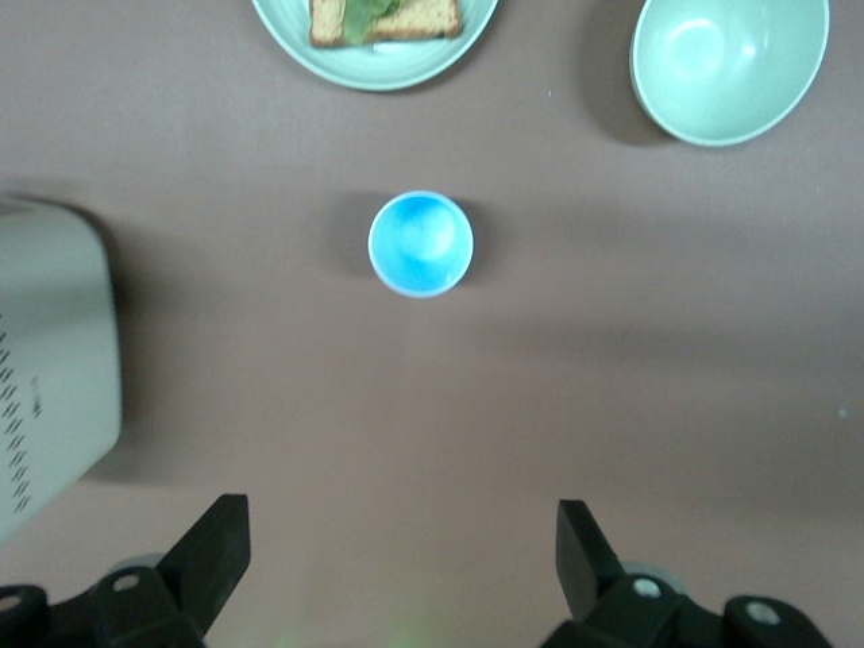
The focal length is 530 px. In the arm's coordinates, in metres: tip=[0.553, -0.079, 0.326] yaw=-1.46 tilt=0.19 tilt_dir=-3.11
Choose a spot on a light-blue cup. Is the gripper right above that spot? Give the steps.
Light-blue cup: at (421, 239)
Where the gripper would land: (429, 297)
Offset right in the picture ≈ -0.005 m
Offset up in the picture ≈ 0.055 m
Picture right, in the arm's axes = (cos(yaw), sin(yaw)) = (cos(-1.46), sin(-1.46)) = (0.111, -0.994)
Picture up, in the arm's axes = (-sin(yaw), cos(yaw)) = (0.994, 0.111)
Move = offset right × picture right + offset up × picture up = -0.005 × (0.111, -0.994) + 0.055 × (0.994, 0.111) = (0.054, 0.011) m
Goal = tip + move = (0.553, -0.079) + (0.054, 0.011) = (0.607, -0.068) m
Length of the move = √(0.054² + 0.011²) = 0.055 m
Lined up (within 0.02 m)? 0.055 ≥ 0.02, so no
